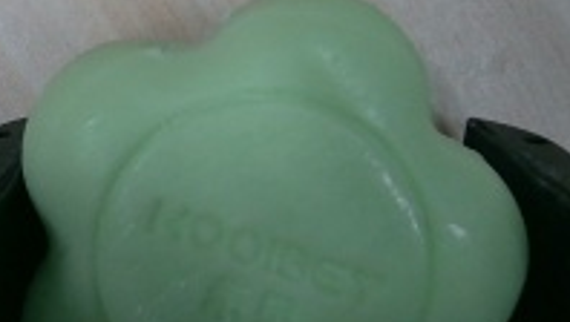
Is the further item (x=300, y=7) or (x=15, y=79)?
(x=15, y=79)

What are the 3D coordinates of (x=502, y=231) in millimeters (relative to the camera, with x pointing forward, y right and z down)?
(74, 23, 8)

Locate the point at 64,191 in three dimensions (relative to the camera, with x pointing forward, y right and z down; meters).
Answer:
(0.068, -0.025, 0.003)

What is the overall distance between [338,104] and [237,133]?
0.011m

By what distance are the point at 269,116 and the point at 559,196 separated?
3.7 centimetres

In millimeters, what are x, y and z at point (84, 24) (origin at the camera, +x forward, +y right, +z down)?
(100, -34, -23)

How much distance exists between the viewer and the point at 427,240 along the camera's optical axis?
0.070 m

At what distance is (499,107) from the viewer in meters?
0.111

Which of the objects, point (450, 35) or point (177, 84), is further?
point (450, 35)

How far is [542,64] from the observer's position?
0.111 metres

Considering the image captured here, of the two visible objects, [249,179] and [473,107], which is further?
[473,107]

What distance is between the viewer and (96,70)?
69mm

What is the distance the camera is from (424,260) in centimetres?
6.9

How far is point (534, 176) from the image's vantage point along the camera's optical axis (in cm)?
8.3

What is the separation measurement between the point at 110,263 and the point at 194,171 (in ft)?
0.045

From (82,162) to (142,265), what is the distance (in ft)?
0.043

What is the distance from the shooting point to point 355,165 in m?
0.067

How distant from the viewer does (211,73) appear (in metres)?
0.068

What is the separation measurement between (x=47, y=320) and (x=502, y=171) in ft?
0.201

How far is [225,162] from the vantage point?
0.065 meters
